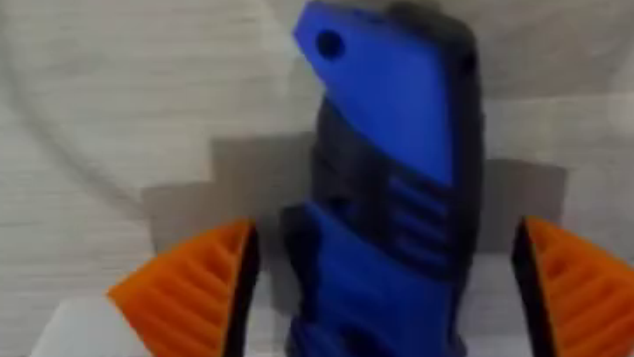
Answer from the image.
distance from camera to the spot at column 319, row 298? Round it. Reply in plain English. Relative to the camera, the spot at column 319, row 298 sits at a depth of 18 cm.
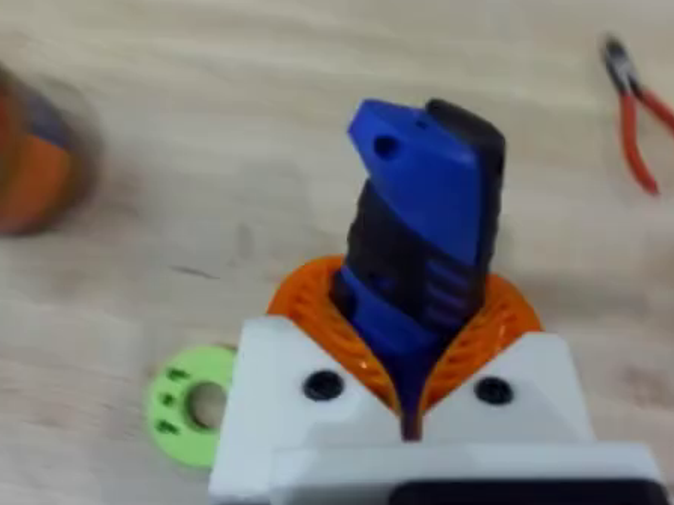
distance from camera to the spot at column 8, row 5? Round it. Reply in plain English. Relative to the camera, the spot at column 8, row 5 sits at a depth of 52 cm.
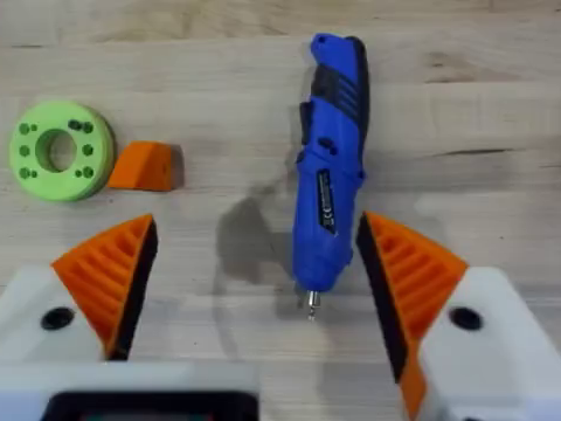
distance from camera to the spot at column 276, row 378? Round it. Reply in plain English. Relative to the camera, the spot at column 276, row 378 sits at a depth of 38 cm.
